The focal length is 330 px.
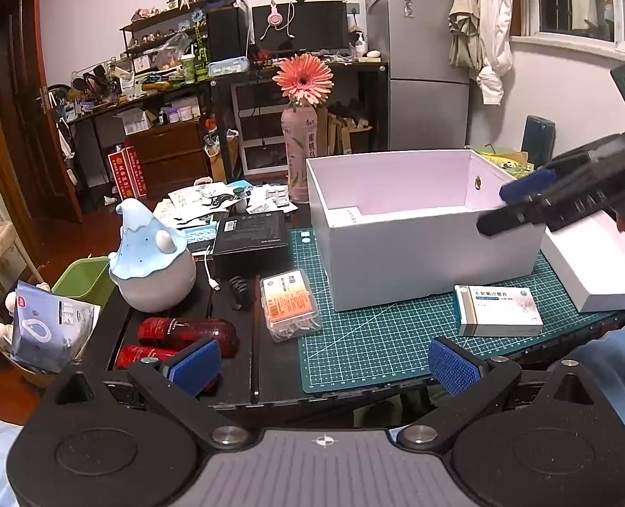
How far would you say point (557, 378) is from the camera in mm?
68

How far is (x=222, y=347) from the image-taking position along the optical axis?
0.314 meters

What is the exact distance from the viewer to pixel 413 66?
1479mm

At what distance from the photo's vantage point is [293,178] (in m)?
0.577

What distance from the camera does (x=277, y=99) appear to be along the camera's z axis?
1892 mm

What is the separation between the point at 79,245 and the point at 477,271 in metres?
2.044

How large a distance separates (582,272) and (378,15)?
179.1 centimetres

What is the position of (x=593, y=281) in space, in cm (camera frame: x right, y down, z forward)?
(41.8, 3.8, 34.7)

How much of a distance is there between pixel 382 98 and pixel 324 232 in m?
1.628

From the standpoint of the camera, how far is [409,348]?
1.011 feet

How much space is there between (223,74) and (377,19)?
3.070 feet

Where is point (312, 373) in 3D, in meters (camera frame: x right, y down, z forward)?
(0.000, 0.115, 0.295)

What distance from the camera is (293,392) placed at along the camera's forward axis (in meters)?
0.281

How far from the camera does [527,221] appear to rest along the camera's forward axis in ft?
0.575

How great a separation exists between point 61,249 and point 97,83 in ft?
3.668

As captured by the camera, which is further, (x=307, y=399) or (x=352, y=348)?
(x=352, y=348)

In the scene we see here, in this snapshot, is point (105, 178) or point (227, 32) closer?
point (227, 32)

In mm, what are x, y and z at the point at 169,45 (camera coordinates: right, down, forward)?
(-897, -1289, 1560)

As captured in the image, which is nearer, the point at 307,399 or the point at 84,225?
the point at 307,399

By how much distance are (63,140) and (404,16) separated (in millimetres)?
2139

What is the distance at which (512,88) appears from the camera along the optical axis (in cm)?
125.6

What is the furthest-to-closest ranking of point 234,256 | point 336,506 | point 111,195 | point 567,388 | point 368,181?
point 111,195, point 368,181, point 234,256, point 567,388, point 336,506

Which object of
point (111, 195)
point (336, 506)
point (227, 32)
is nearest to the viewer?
point (336, 506)
